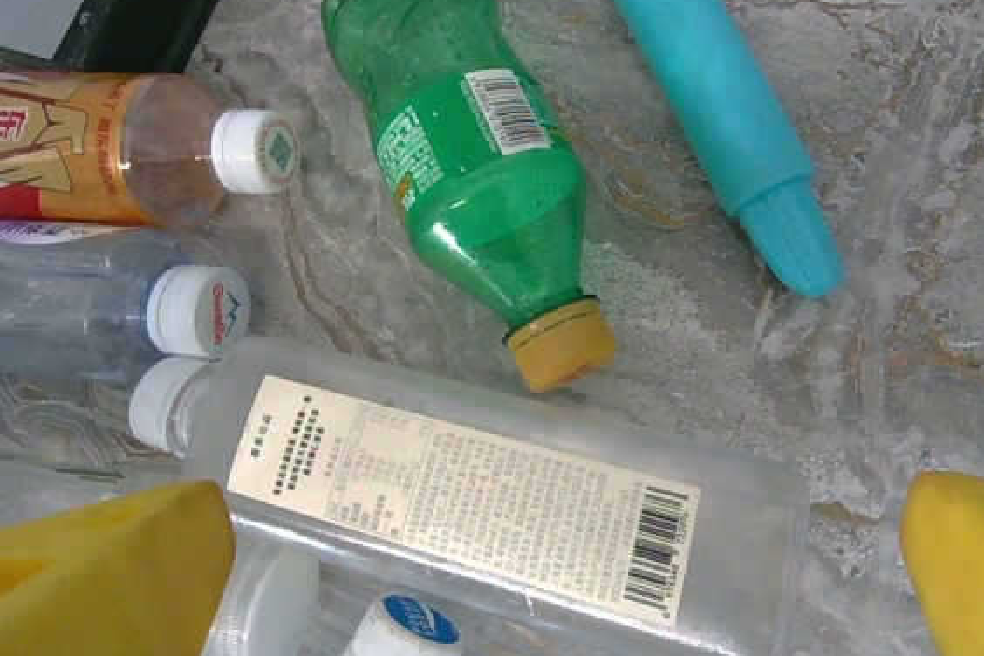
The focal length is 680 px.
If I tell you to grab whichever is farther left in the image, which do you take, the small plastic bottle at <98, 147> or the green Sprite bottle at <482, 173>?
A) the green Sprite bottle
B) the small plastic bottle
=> B
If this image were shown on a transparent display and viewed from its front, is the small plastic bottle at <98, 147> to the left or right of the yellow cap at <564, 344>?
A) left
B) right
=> A
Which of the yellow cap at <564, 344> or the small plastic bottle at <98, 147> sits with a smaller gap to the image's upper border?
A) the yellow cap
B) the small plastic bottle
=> B
